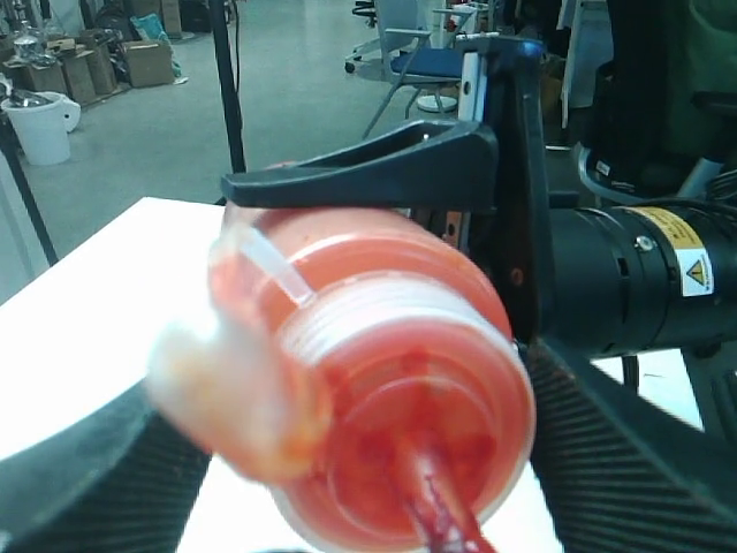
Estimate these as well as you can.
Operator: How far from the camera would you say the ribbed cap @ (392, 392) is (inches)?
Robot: 3.6 inches
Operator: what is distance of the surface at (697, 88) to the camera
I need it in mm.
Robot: 1310 millimeters
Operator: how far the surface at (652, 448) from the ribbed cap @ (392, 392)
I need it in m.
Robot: 0.037 meters
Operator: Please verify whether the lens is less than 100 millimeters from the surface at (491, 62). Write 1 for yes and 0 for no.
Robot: 0
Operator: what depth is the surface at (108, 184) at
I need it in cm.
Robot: 256.3 centimeters
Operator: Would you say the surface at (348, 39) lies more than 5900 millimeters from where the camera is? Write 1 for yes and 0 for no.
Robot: 0
